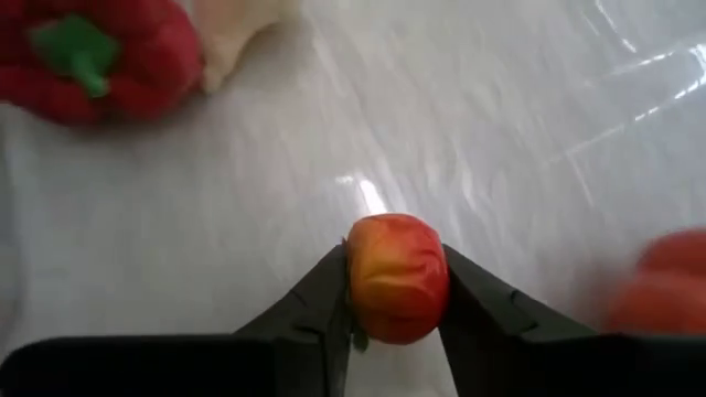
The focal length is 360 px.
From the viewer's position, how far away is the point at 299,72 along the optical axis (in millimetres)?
140

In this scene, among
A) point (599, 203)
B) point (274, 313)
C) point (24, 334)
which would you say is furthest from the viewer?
point (599, 203)

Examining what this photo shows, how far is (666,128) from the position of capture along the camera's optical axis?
156 mm

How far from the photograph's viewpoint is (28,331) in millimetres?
113

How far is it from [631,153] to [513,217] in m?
0.063

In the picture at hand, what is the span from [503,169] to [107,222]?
14.5cm

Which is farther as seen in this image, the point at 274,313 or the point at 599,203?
the point at 599,203

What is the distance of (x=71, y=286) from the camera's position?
0.116 m

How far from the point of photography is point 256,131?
0.133 meters

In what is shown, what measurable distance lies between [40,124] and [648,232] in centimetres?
23.5

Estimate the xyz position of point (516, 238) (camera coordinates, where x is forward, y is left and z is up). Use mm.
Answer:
(137, -62, -14)

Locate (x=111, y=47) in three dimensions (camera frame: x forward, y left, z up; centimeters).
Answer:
(11.3, 7.7, 4.9)

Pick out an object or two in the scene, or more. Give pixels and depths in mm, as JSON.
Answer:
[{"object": "red pepper", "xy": [89, 55], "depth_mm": 111}, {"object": "small red-and-yellow fruit", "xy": [397, 277], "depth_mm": 80}, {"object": "garlic bulb", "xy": [237, 34], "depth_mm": 139}]

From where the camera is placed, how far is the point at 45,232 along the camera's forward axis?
11.8 centimetres

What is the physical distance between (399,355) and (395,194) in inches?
2.26

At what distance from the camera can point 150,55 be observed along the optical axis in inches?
4.65

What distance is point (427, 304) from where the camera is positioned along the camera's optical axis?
0.079 metres
